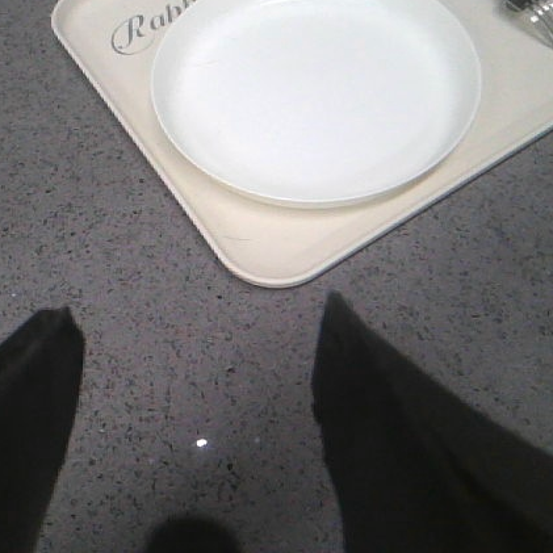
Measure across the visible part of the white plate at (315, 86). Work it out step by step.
True size ~ 18.2 cm
Edges: (151, 85), (480, 85)
Size in the image = 480 - 151 = 329 px
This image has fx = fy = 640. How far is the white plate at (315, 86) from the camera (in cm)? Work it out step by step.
Distance from the camera = focal length * true size / size in the image = 640 * 18.2 / 329 = 35.4 cm
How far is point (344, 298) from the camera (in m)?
0.312
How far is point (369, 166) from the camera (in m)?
0.348
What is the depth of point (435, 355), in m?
0.292
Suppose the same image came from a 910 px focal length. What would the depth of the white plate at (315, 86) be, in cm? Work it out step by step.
Distance from the camera = focal length * true size / size in the image = 910 * 18.2 / 329 = 50.3 cm
